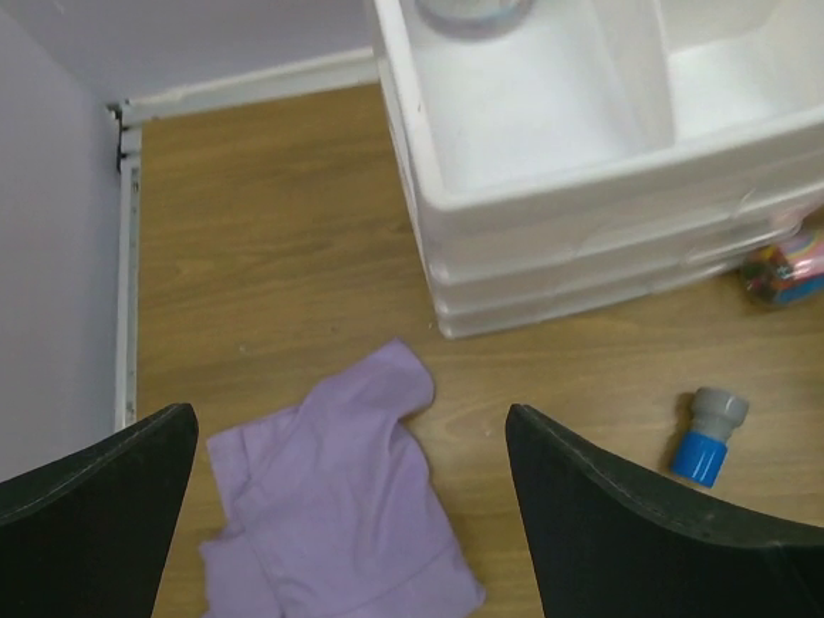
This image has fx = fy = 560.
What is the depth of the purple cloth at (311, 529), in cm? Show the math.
Actual size ≈ 17.6 cm
Opposite edges: (204, 556), (436, 499)
Size in the image = √((436 − 204)² + (556 − 499)²) = 239 px
Depth = focal length × actual size / size in the image = 560 × 17.6 / 239 = 41.2 cm
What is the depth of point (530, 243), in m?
0.269
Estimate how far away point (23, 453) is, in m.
0.400
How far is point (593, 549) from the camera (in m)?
0.093
